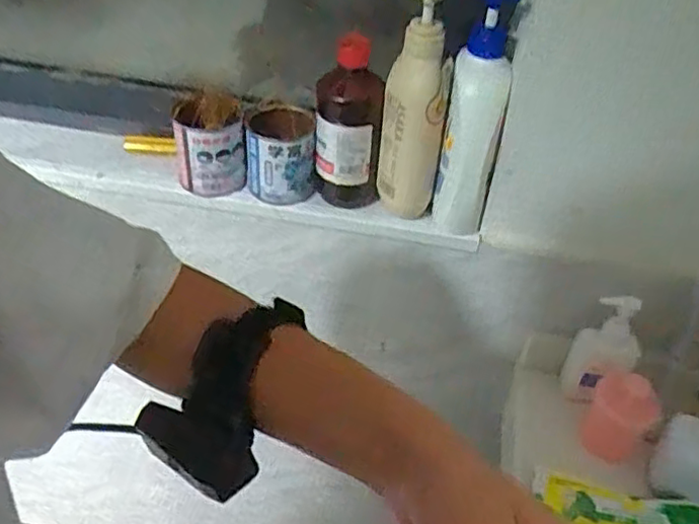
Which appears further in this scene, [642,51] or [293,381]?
[642,51]

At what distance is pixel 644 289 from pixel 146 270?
20.25 inches

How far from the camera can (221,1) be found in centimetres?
127.9

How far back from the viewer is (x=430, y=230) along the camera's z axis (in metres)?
0.682

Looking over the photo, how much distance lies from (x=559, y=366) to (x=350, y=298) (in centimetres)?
25.3

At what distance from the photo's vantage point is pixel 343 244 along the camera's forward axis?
2.329ft

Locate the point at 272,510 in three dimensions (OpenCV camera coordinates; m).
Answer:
(-0.125, 0.402, 1.060)

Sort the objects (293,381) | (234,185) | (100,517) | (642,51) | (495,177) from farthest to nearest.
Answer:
1. (100,517)
2. (234,185)
3. (495,177)
4. (642,51)
5. (293,381)

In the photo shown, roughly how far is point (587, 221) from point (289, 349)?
413mm

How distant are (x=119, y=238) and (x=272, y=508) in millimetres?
791

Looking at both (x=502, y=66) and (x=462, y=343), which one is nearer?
(x=502, y=66)

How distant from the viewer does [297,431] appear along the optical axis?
35.3 cm

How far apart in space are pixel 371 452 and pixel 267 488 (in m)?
0.763

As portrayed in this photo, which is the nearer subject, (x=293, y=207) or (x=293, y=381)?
(x=293, y=381)

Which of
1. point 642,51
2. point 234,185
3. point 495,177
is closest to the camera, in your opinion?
point 642,51

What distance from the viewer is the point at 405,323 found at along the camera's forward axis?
0.751 meters

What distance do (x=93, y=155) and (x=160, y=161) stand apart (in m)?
0.100

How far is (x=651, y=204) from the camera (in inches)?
25.07

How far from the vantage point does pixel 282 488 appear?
1.025 metres

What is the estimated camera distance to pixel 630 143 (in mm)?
603

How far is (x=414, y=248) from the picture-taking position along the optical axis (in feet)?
2.286

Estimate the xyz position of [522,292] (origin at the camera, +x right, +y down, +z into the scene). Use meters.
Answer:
(0.189, 0.033, 0.701)

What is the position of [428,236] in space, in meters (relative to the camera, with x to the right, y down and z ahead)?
(0.084, -0.027, 0.683)
